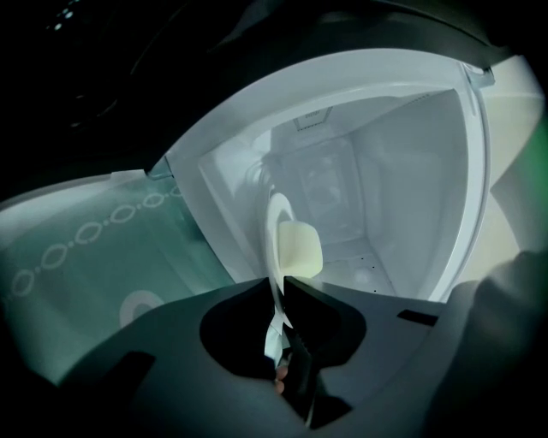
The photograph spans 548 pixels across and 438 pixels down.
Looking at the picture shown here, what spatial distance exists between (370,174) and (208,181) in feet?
0.934

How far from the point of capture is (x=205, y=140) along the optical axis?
61 millimetres

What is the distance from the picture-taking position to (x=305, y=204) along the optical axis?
32.7 cm

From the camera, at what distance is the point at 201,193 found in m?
0.082

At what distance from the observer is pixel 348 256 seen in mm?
284

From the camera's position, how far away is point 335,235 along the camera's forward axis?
33.9 cm

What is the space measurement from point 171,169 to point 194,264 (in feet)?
0.262

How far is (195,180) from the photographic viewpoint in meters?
0.077

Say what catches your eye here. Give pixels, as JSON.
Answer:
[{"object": "white plate", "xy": [274, 236]}]

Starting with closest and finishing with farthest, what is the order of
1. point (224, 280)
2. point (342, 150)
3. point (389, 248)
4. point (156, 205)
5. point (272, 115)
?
point (272, 115) < point (156, 205) < point (224, 280) < point (389, 248) < point (342, 150)

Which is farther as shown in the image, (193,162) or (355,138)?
(355,138)

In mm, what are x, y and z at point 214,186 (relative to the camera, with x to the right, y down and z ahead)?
(-41, -21, 84)

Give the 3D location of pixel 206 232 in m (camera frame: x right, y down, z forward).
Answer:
(-0.054, 0.012, 0.095)

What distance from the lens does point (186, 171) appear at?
2.95 inches

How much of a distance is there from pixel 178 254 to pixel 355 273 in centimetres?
30.2

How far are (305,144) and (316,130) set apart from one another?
4.3 centimetres

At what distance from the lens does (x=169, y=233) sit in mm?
86

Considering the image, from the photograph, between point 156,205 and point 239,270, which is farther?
point 239,270
